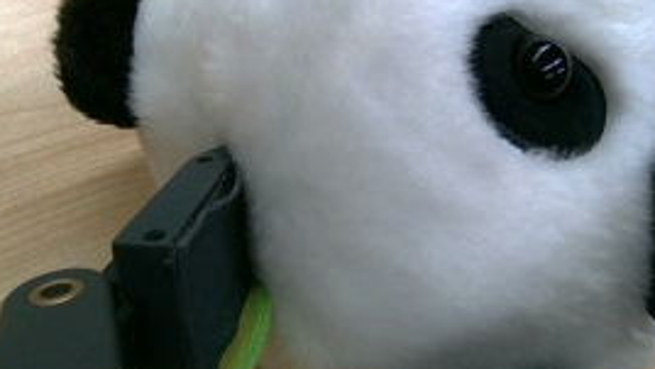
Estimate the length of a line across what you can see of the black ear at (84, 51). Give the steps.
Real size ≈ 1.5 cm
Edge pixels: (53, 49), (131, 55)
Size in pixels = √((131 − 53)² + (55 − 49)²) = 78 px
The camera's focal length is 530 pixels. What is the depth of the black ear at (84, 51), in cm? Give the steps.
Distance = focal length × real size / size in pixels = 530 × 1.5 / 78 = 10.2 cm
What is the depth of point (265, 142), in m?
0.088
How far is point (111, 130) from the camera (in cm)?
16.0
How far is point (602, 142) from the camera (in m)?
0.081
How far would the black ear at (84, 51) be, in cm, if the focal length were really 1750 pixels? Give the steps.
Distance = focal length × real size / size in pixels = 1750 × 1.5 / 78 = 33.7 cm
